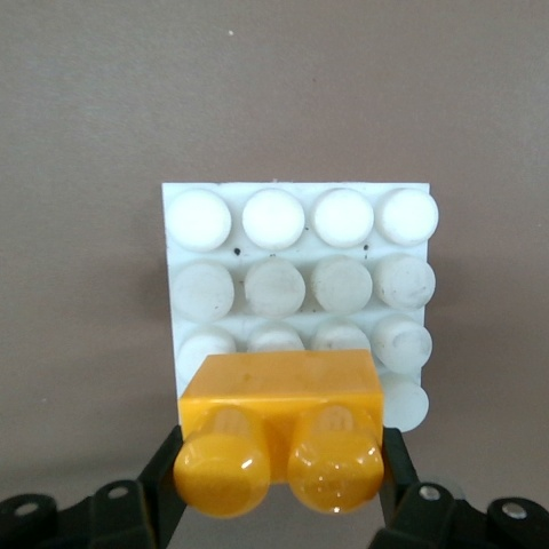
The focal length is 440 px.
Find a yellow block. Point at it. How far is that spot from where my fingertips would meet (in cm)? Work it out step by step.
Where the fingertips would meet: pixel (286, 447), depth: about 16.4 cm
Yellow block: pixel (292, 416), depth: about 13.6 cm
Ahead = object depth - fingertip depth = 13.6 - 16.4 = -2.8 cm
Right of the fingertips: about 0.3 cm
Down from the fingertips: about -2.0 cm
Distance = sqrt(ahead^2 + right^2 + down^2) = sqrt((-2.8)^2 + 0.3^2 + (-2.0)^2) = 3.5 cm
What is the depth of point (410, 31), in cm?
20.9
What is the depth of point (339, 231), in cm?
20.0
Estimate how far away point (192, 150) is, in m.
0.201
